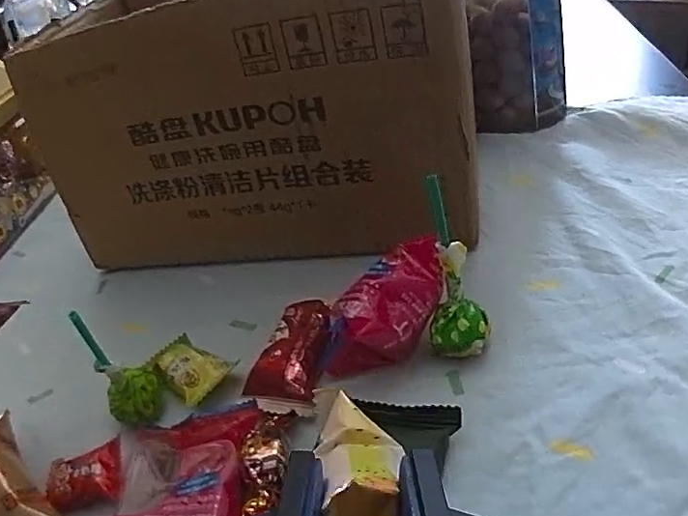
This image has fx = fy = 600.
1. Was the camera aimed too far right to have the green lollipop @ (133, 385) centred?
yes
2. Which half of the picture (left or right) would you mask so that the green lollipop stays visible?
right
